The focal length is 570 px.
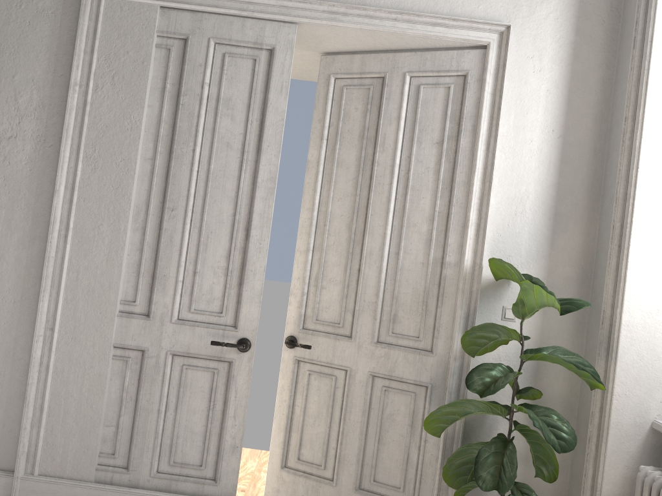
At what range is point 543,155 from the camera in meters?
3.17

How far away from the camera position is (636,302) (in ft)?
9.12

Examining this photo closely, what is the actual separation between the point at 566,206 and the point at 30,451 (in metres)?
3.25

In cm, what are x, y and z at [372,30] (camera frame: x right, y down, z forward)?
(23, -124, 320)

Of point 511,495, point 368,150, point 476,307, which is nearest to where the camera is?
point 511,495

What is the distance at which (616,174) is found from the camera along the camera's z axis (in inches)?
119

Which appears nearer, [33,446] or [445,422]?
[445,422]

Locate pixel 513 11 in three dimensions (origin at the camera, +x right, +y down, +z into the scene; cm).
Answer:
(102, -135, 320)

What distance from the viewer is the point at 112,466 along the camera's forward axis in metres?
3.19

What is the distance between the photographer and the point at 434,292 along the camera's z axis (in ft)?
10.6

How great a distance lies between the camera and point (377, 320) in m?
3.35

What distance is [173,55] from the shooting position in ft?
10.7

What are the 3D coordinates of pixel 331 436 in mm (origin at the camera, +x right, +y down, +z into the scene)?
(2, 1095, 3421)

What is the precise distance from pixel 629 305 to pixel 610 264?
0.23 m

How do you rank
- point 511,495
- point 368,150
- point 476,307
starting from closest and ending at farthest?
point 511,495, point 476,307, point 368,150

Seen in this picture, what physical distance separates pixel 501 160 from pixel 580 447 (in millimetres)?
1595

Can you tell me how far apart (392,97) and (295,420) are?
2.05m

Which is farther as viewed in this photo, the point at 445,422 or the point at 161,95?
the point at 161,95

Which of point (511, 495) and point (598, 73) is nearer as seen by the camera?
point (511, 495)

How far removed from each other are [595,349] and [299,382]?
1692 mm

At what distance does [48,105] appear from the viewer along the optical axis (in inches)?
127

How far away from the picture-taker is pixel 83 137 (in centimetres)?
320

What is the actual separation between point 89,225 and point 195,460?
1433mm
